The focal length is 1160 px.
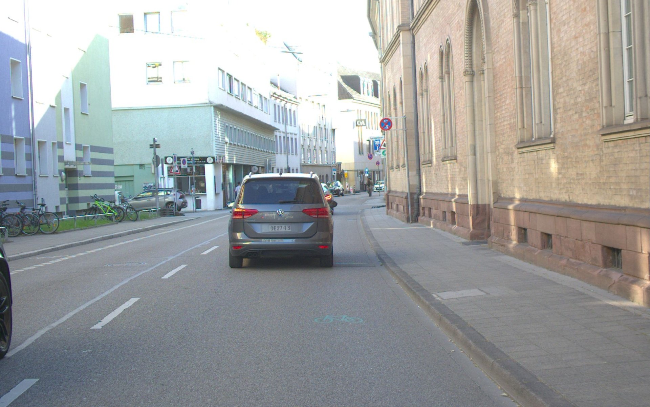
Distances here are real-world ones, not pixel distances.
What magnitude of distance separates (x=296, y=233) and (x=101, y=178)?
3439 centimetres

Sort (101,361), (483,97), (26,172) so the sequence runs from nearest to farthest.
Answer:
(101,361) < (483,97) < (26,172)

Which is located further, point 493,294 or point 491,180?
point 491,180

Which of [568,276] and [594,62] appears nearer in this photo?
[594,62]

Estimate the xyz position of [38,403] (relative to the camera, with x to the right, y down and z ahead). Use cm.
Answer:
(-195, 139, 797)

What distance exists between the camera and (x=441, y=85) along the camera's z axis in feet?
102

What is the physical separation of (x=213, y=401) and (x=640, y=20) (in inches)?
277

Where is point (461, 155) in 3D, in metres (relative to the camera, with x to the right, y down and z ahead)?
(3.31, -1.03, 27.63)

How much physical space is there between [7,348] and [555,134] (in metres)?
9.49

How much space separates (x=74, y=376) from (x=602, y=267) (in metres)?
6.91

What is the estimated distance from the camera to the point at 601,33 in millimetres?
13409

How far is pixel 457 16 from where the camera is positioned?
27.2 m

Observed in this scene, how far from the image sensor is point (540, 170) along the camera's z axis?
17.5 metres

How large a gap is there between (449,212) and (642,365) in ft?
71.2

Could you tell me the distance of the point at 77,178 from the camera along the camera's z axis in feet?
162

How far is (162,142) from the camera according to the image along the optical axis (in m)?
70.1

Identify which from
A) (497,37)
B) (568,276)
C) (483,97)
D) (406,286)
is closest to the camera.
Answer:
(568,276)

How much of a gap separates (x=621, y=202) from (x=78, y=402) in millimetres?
7057

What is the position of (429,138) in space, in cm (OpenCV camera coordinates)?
(323, -183, 3524)

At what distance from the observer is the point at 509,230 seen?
2018cm

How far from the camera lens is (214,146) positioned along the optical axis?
2755 inches

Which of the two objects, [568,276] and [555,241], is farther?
[555,241]

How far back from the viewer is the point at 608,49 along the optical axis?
1304 cm
